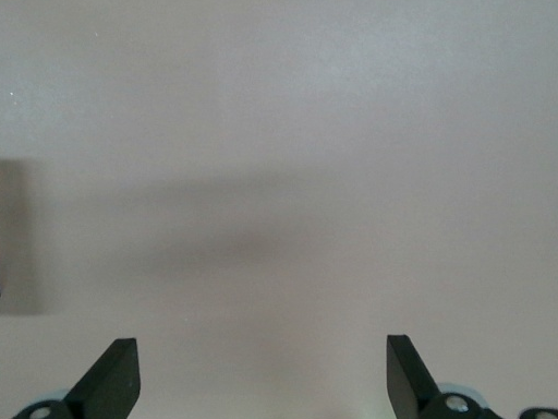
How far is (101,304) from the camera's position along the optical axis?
0.686 m

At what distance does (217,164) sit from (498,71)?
414 millimetres

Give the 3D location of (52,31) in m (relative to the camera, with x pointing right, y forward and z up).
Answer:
(-0.318, 0.587, 0.251)

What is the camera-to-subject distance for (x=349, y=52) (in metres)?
0.566

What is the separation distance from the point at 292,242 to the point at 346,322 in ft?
0.505

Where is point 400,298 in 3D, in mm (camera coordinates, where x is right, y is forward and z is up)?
(187, 648, -136)

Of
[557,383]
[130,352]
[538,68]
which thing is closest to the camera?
[130,352]

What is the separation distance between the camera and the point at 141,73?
1.945 feet

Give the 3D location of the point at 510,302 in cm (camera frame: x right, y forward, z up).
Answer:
(35.4, 63.7, -14.2)

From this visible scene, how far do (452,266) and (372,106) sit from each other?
269 millimetres

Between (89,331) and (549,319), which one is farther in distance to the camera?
(89,331)

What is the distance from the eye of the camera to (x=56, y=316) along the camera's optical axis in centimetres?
69.7

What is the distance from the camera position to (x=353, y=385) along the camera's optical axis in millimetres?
690

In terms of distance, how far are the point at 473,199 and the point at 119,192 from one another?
1.717 ft

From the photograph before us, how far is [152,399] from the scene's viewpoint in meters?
0.722

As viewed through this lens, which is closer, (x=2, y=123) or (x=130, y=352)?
(x=130, y=352)

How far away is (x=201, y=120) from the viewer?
60.3 centimetres

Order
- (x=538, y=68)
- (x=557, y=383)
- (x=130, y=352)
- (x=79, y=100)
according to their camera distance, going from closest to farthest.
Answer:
(x=130, y=352)
(x=538, y=68)
(x=79, y=100)
(x=557, y=383)

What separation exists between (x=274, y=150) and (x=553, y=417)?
20.96 inches

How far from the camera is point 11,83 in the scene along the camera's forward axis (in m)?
0.609

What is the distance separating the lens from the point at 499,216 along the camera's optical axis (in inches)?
23.86

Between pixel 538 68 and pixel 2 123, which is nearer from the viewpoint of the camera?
pixel 538 68

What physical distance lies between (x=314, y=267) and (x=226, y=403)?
281mm
